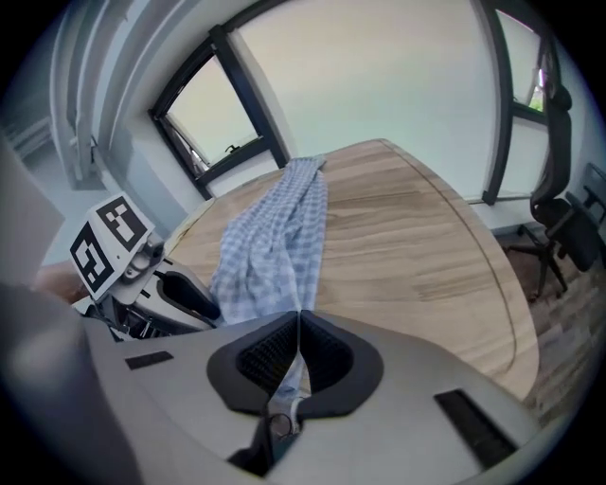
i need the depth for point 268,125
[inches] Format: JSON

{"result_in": 29.4}

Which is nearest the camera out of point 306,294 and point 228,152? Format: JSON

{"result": "point 306,294"}

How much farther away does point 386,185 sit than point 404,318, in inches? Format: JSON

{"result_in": 5.8}

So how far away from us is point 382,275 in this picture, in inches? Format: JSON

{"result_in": 5.5}

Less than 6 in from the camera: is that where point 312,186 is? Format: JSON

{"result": false}

